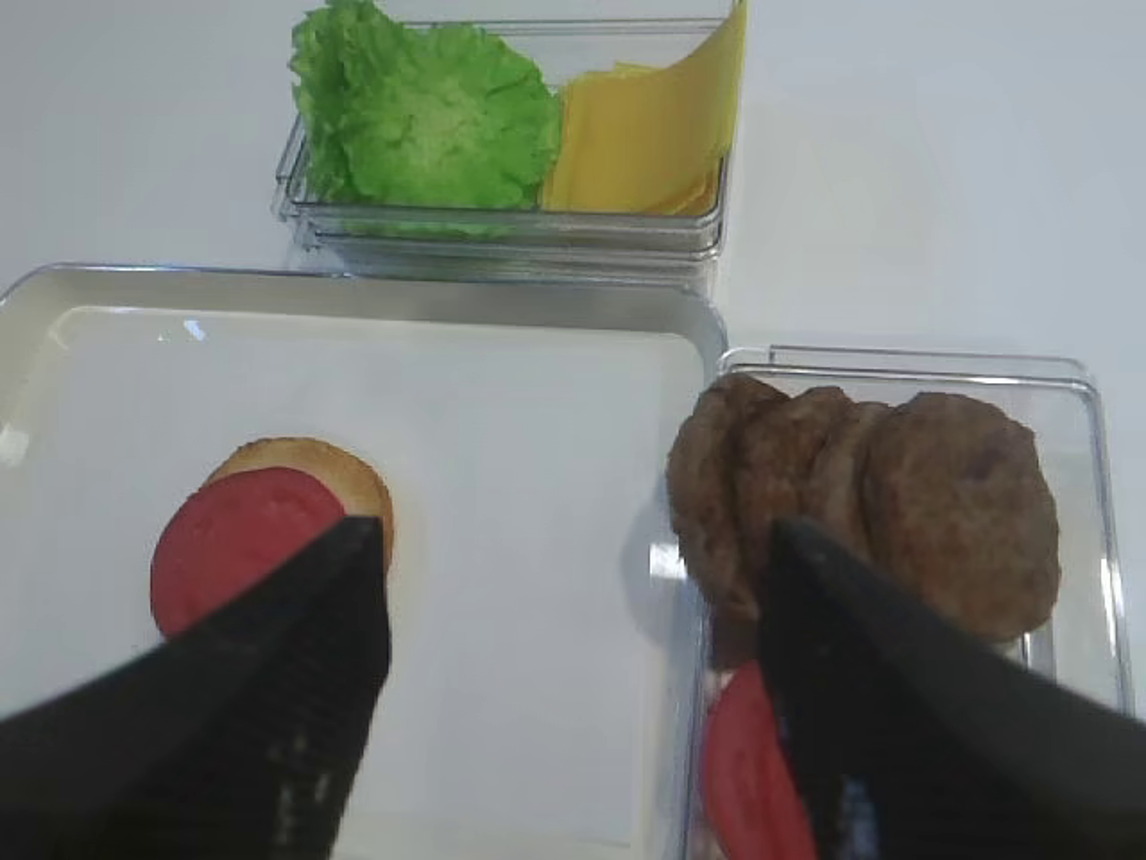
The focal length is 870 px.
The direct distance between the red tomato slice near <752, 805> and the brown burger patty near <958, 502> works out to 12.3 centimetres.
